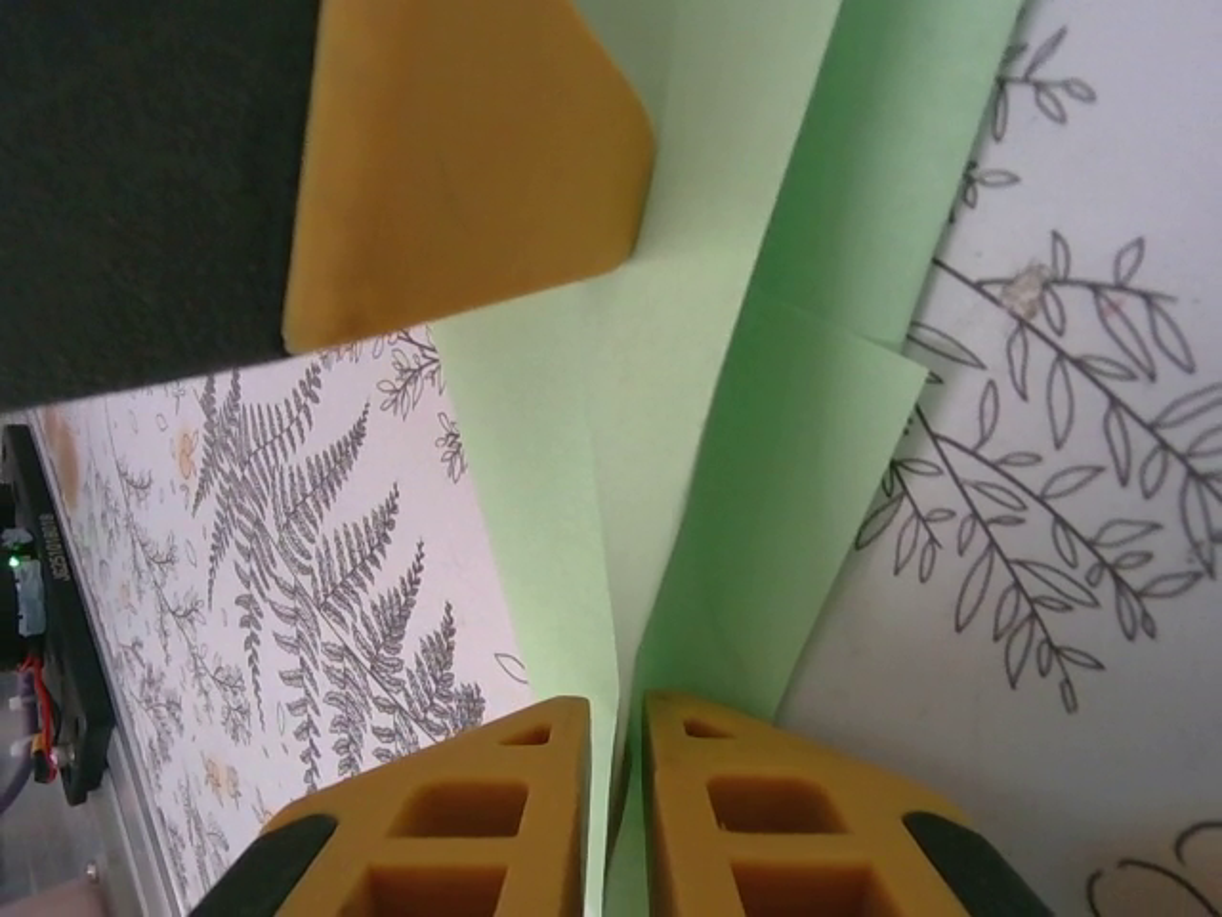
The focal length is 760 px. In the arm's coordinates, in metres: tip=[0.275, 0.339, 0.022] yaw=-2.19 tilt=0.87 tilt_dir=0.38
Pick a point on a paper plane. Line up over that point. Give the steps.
Paper plane: pixel (707, 440)
Where the gripper would land: (617, 731)
Error right in the picture ≈ 0.011 m
Error up in the picture ≈ 0.037 m
Picture right, in the arm's axes = (cos(yaw), sin(yaw)) = (cos(-2.19), sin(-2.19)) = (-0.580, -0.814)
Picture up, in the arm's axes = (-sin(yaw), cos(yaw)) = (0.814, -0.580)
Move = error right × picture right + error up × picture up = 0.011 × (-0.580, -0.814) + 0.037 × (0.814, -0.580) = (0.024, -0.030) m
Goal = tip + move = (0.275, 0.339) + (0.024, -0.030) = (0.299, 0.309) m
Distance to move = √(0.024² + (-0.030)²) = 0.038 m
Lined up before moving (within 0.02 m)? 0.038 ≥ 0.02, so no
